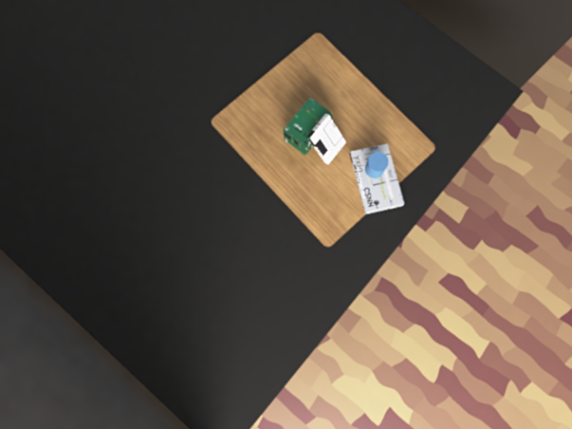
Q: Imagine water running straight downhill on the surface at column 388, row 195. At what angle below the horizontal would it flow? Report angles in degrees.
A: 0
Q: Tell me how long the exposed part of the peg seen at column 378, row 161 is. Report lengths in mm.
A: 44
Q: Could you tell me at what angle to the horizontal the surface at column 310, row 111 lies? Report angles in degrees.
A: 0
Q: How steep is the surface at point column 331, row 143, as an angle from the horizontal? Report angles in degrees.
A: 55
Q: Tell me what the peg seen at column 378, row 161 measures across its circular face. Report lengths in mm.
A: 33
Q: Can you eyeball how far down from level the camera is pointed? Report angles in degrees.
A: 79
